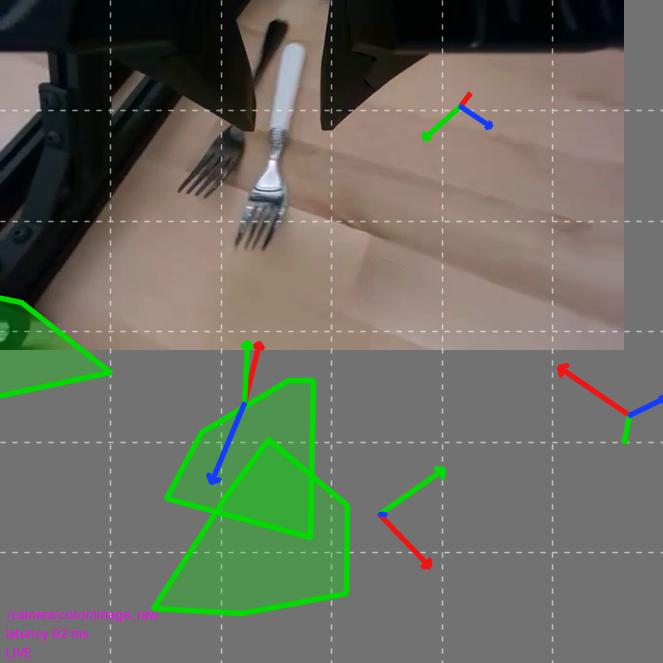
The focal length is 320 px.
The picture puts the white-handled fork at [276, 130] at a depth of 21.5 cm.
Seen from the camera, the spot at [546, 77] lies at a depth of 22.3 cm.
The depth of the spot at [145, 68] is 6.5 cm.
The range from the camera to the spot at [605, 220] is 17.4 cm.
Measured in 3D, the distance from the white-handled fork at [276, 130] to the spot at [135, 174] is 9.7 cm.
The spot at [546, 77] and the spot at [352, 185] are 16.3 cm apart.
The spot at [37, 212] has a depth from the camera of 16.8 cm.
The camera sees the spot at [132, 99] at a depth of 21.1 cm.
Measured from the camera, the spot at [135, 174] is 20.7 cm away.
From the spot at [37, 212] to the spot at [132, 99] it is 8.7 cm.
